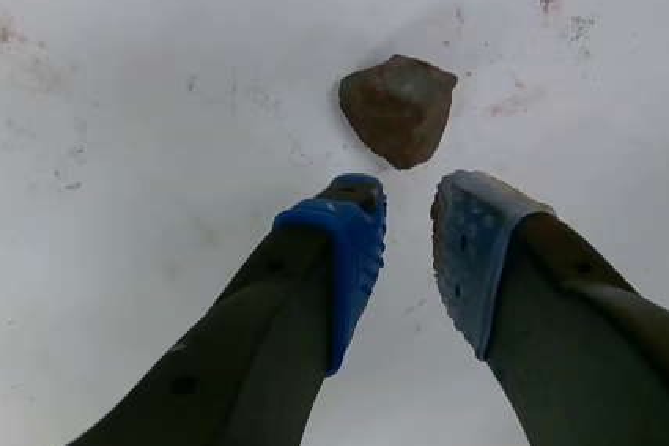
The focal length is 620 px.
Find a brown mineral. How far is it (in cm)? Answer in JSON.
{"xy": [397, 107], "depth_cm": 12.9}
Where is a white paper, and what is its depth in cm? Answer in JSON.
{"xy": [85, 130], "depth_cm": 14.6}
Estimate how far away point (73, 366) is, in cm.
18.4
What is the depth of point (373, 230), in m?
0.145
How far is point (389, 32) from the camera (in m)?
0.139
